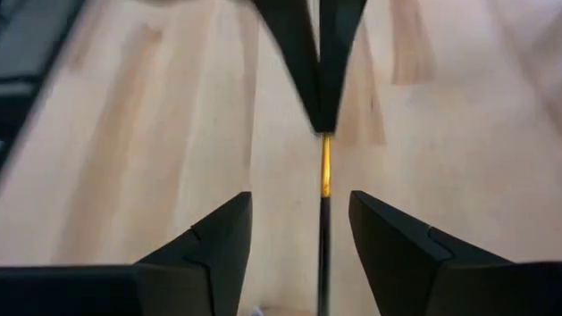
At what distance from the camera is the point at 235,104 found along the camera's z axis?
0.21 meters

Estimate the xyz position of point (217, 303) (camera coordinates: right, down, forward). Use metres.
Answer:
(-0.014, 0.033, 0.065)

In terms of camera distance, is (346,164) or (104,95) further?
(104,95)

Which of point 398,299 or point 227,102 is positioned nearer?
point 398,299

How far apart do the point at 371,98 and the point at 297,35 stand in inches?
4.10

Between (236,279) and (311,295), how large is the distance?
0.272ft

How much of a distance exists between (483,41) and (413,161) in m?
0.12

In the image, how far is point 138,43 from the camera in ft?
0.86

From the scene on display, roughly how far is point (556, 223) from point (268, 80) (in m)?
0.19

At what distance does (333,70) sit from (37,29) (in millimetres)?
340

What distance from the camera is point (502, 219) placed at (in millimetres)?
154

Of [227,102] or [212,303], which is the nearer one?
[212,303]

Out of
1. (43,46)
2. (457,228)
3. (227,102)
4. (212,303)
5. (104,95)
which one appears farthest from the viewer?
(43,46)

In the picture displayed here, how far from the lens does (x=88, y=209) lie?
0.624ft

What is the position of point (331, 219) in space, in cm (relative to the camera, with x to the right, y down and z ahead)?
(2.9, 3.5, 16.6)

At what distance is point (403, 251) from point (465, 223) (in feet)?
0.35

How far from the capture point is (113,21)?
0.28 meters

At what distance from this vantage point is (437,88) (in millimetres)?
196

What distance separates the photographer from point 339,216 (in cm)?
16.6

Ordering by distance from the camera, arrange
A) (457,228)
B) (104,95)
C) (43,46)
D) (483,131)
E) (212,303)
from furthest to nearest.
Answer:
(43,46)
(104,95)
(483,131)
(457,228)
(212,303)

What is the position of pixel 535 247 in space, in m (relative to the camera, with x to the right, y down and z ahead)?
(0.128, 0.045, 0.146)

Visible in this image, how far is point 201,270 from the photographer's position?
0.182ft

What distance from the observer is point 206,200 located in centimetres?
18.2
